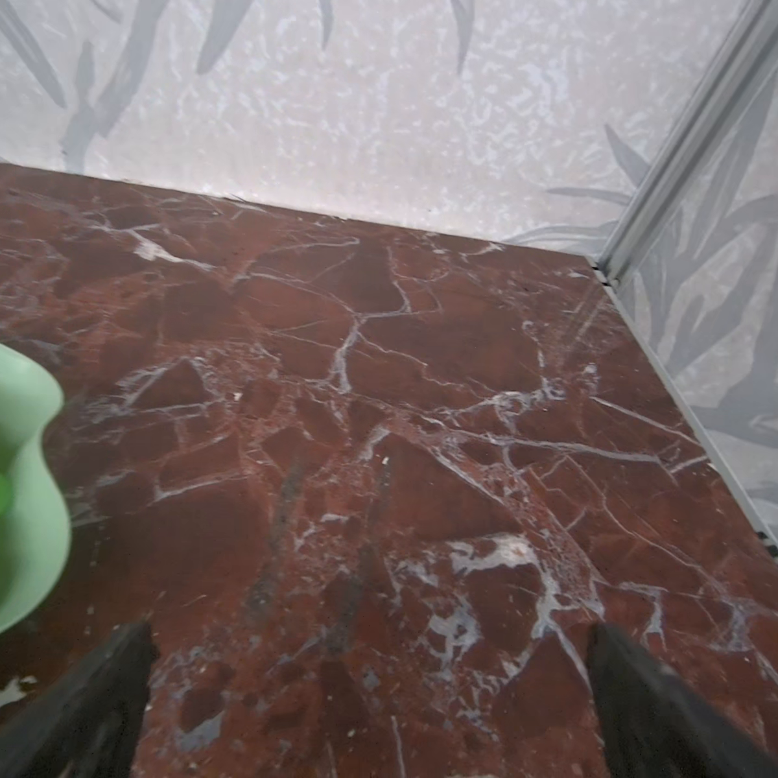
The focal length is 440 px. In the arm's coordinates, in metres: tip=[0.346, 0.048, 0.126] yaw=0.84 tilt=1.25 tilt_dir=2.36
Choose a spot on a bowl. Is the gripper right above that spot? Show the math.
Bowl: pixel (26, 555)
Spot straight below the gripper: (316, 740)
Error right in the image ≈ -0.109 m
Error up in the image ≈ 0.041 m
Image right, in the arm's axes = (cos(yaw), sin(yaw)) = (cos(0.84), sin(0.84)) = (0.667, 0.745)
Image up, in the arm's axes = (-sin(yaw), cos(yaw)) = (-0.745, 0.667)
Move = error right · image right + error up · image up = -0.109 · (0.667, 0.745) + 0.041 · (-0.745, 0.667) = (-0.103, -0.054) m
Target = tip + move = (0.346, 0.048) + (-0.103, -0.054) = (0.243, -0.006) m
Length of the move = √((-0.103)² + (-0.054)²) = 0.116 m
Lined up (within 0.02 m)? 0.116 ≥ 0.02, so no
